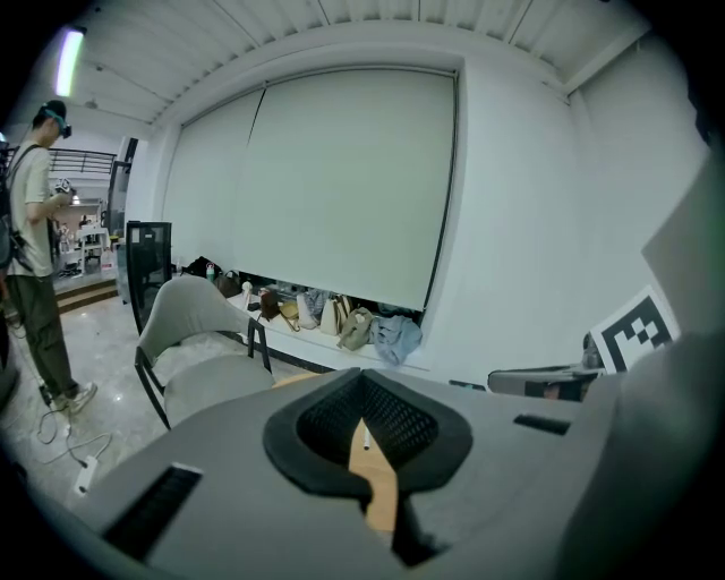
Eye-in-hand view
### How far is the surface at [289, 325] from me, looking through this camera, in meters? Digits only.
1.17

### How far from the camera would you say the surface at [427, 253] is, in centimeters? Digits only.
113

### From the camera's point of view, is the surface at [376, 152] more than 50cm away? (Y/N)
Y

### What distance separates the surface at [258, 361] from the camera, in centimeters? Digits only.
69

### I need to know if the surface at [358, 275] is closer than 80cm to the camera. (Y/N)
N

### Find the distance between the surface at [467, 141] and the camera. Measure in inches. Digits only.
30

